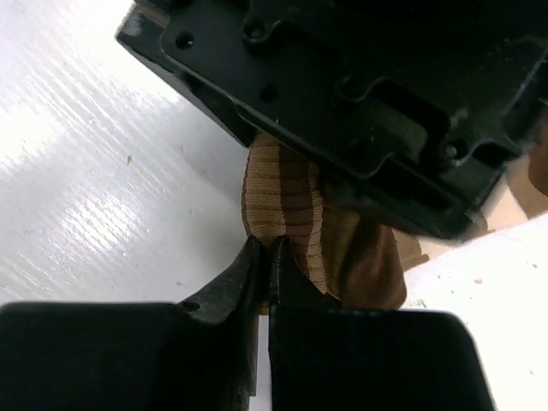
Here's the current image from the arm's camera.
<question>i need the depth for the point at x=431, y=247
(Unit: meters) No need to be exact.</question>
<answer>Depth: 0.18m.</answer>
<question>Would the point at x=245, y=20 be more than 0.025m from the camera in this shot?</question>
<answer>Yes.</answer>
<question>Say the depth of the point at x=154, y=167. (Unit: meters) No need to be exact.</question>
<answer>Estimated at 0.15m.</answer>
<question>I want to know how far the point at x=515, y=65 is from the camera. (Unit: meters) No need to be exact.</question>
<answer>About 0.05m from the camera.</answer>
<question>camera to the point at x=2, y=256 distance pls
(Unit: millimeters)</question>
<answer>Somewhere near 142mm.</answer>
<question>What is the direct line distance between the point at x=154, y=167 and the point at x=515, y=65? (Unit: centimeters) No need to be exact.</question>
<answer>I'd say 14cm.</answer>
